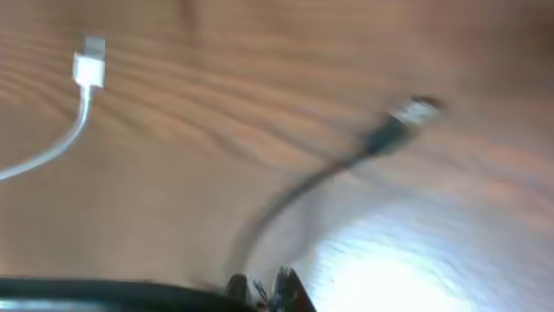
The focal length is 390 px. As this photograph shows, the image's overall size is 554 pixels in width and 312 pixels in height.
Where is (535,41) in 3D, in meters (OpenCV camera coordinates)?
(0.098, -0.044, 0.153)

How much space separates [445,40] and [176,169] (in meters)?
0.172

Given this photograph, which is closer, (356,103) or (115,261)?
(356,103)

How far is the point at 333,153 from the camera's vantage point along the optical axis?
198 mm

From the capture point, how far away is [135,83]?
265 mm

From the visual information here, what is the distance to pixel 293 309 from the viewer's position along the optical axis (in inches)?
2.80

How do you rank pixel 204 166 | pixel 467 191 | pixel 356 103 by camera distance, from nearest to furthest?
pixel 467 191 < pixel 356 103 < pixel 204 166

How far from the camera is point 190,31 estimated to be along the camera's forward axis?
0.777 feet

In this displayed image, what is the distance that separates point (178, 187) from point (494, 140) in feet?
0.595

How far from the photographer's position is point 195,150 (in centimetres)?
24.4

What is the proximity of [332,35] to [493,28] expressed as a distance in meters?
0.068

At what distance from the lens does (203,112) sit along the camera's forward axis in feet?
0.779

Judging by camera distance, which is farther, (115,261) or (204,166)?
(115,261)

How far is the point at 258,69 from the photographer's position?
21.5 centimetres

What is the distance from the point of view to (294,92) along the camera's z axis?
20.6 cm

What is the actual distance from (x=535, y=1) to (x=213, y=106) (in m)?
0.161

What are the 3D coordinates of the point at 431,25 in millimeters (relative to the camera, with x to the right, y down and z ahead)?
(66, -56, 171)
